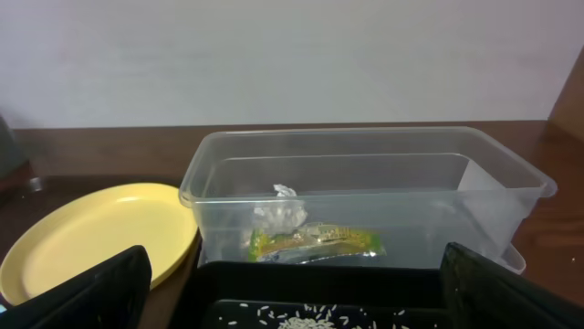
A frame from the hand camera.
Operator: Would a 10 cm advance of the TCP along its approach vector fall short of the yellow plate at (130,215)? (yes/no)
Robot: yes
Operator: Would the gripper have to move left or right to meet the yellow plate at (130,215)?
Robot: left
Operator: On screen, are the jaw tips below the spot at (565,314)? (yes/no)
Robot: no
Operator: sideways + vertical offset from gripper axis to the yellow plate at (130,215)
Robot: left 20.0 cm, then down 14.1 cm
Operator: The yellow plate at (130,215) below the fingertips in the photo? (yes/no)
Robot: no
